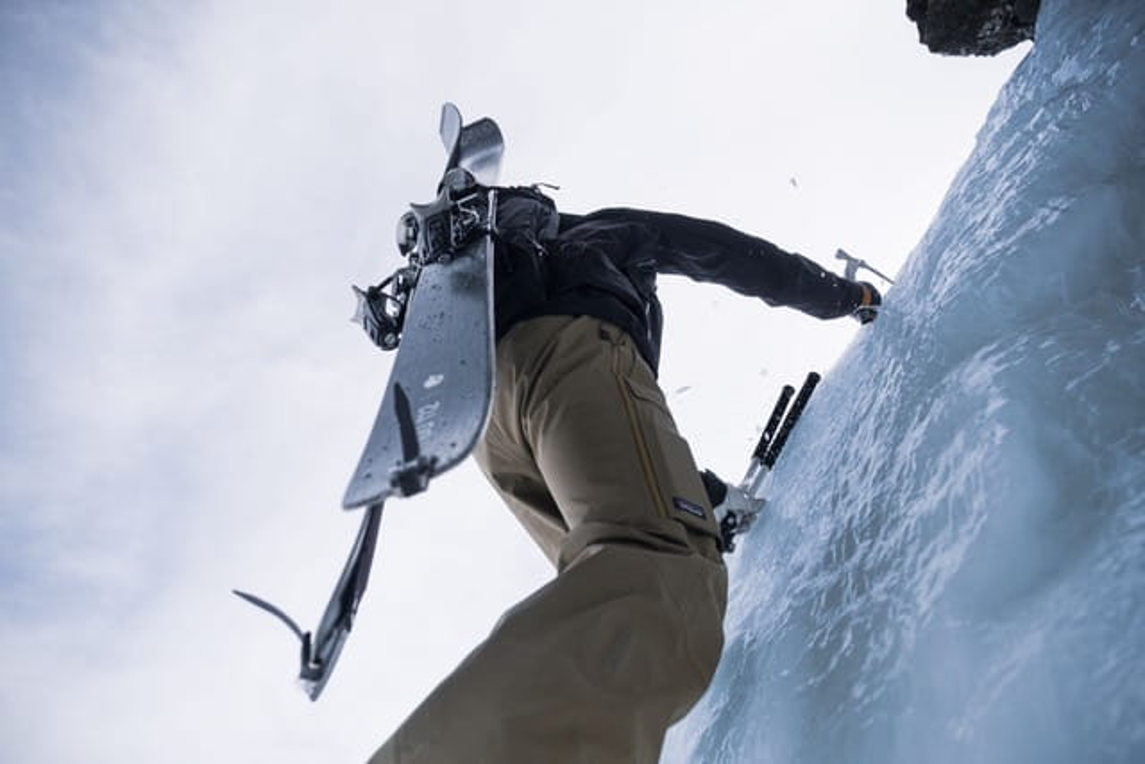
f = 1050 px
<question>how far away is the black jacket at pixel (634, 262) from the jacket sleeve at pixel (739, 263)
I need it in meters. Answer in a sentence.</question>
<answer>The segment joining the jacket sleeve at pixel (739, 263) and the black jacket at pixel (634, 262) has a length of 0.319 m.</answer>
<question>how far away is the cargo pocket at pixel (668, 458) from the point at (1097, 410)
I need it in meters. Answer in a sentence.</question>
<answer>The segment joining the point at (1097, 410) and the cargo pocket at pixel (668, 458) has a length of 0.550 m.</answer>
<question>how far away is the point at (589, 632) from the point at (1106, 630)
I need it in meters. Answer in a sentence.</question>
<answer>The segment joining the point at (1106, 630) and the point at (589, 632) has a length of 0.557 m.</answer>
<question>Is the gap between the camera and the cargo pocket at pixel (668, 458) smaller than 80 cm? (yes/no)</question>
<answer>no</answer>
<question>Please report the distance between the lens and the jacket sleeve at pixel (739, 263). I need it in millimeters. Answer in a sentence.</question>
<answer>From the lens, the jacket sleeve at pixel (739, 263) is about 2248 mm away.</answer>
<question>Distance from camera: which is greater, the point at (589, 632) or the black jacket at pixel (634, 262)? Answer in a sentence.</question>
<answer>As for the point at (589, 632) and the black jacket at pixel (634, 262), the farther away is the black jacket at pixel (634, 262).</answer>
